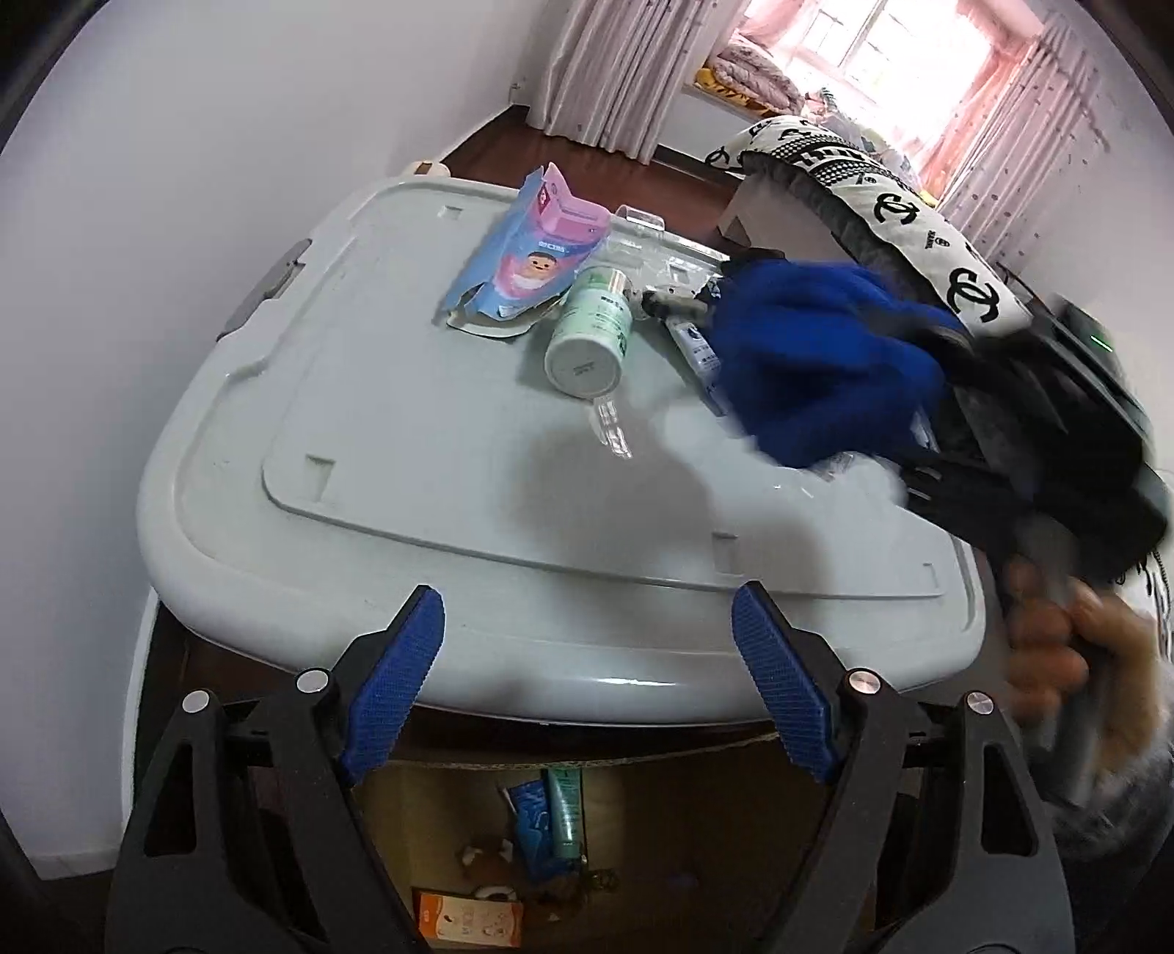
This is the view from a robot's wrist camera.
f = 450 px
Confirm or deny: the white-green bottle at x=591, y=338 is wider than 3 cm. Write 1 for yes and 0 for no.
1

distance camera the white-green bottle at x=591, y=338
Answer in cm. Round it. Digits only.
25

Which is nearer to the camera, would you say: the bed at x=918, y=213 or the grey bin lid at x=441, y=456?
grey bin lid

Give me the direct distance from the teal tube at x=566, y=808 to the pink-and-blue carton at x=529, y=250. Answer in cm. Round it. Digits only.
55

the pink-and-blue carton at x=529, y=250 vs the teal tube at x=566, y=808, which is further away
teal tube

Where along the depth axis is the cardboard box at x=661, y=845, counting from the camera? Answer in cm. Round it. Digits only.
41

